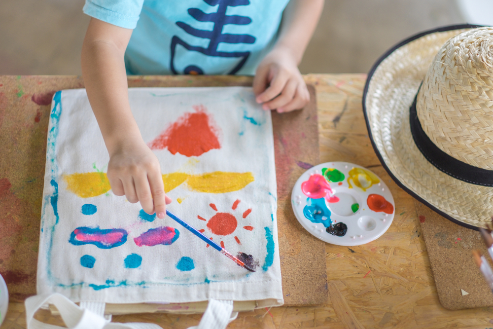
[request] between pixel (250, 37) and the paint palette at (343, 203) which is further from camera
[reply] The more distant is pixel (250, 37).
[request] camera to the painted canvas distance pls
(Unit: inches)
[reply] It's about 26.5 inches away.
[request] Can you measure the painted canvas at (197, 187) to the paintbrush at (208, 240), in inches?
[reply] It comes to 3.7 inches.
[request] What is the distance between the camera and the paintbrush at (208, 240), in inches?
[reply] 24.6 inches.
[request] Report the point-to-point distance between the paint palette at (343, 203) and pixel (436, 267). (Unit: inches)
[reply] approx 6.6 inches
